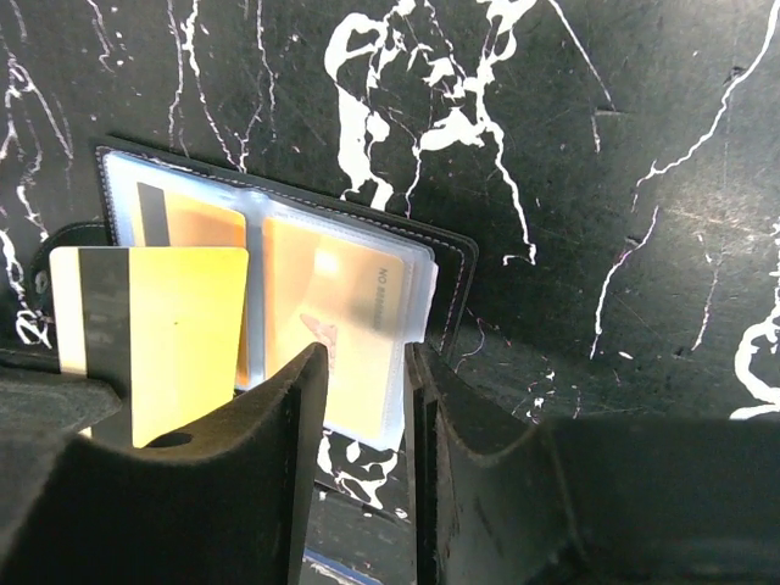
If you want to line up with the thin gold-orange card at (x=171, y=330), is it a left or a right move?
[a] left
[b] right
a
What is the depth value of the thin gold-orange card at (x=171, y=330)?
[a] 75 mm
[b] 36 mm
[c] 155 mm
c
